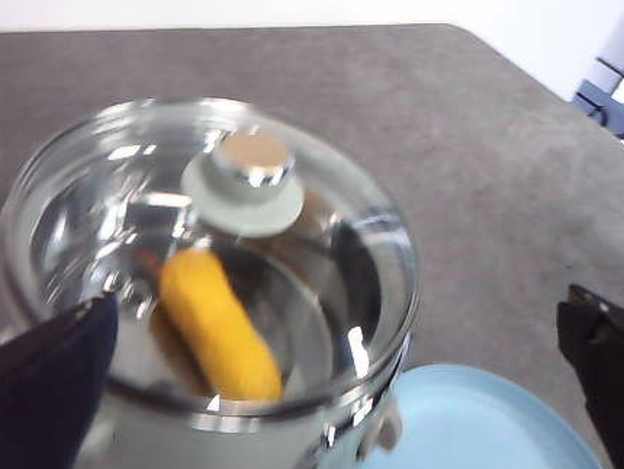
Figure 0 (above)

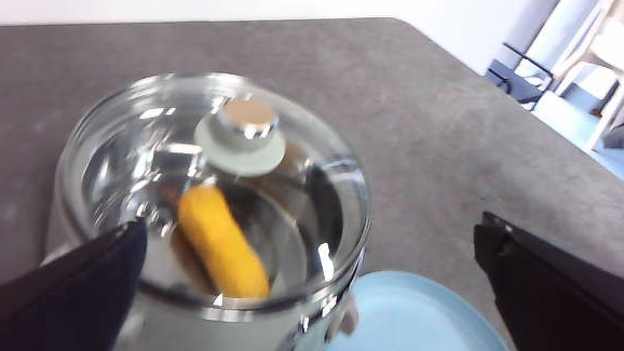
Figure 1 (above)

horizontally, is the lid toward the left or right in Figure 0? Left.
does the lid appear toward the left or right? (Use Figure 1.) Left.
